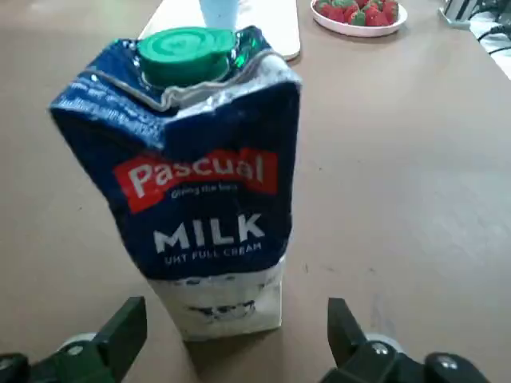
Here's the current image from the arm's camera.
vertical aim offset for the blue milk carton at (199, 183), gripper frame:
Up by 6.3 cm.
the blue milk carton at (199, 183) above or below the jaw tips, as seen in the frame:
Above.
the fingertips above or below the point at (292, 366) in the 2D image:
Above.
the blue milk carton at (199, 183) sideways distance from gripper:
Left by 1.2 cm.
